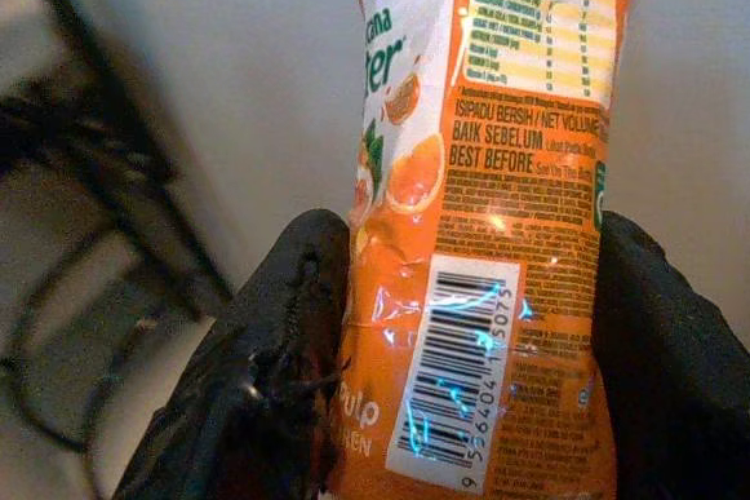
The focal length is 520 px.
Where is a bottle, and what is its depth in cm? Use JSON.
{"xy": [484, 177], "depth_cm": 6.9}
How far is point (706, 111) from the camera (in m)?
0.21
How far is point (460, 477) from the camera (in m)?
0.06
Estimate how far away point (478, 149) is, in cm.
7.0
